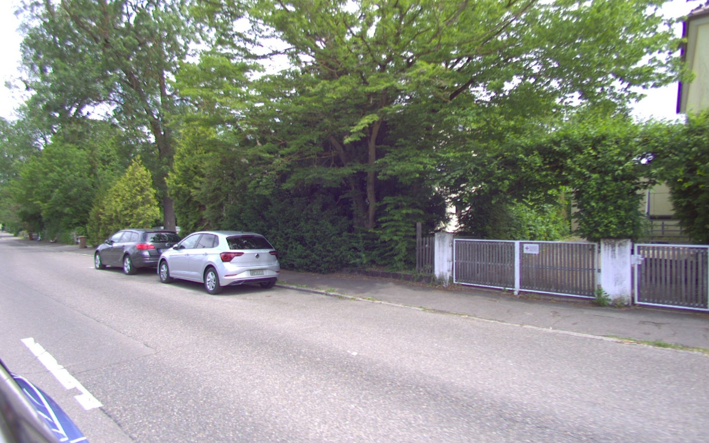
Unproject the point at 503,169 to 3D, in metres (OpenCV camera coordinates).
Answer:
(3.16, -1.08, 8.08)

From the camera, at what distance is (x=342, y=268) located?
1157 centimetres

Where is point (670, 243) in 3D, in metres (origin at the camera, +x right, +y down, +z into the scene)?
(5.48, 0.38, 6.67)

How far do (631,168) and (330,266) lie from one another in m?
7.52

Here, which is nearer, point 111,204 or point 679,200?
point 679,200

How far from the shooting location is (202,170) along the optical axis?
51.9 ft

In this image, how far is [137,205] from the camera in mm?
22597

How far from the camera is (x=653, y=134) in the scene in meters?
6.82

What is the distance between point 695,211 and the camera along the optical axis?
8387 mm

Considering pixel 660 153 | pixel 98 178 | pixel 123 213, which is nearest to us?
pixel 660 153

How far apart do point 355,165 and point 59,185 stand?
1530 inches

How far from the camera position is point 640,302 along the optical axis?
23.2 ft

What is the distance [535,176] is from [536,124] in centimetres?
116

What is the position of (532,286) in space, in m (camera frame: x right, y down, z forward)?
(3.84, 1.36, 8.19)

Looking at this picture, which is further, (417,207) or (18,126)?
(18,126)

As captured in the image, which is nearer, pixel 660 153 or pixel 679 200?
pixel 660 153

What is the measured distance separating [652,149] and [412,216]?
5274mm

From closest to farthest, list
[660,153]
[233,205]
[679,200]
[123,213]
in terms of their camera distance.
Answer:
[660,153] < [679,200] < [233,205] < [123,213]

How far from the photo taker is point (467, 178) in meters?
8.72

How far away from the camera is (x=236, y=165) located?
15.4 metres

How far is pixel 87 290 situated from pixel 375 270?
7.20 m

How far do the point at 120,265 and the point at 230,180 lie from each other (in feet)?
17.3

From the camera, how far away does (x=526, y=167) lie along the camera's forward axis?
25.3ft
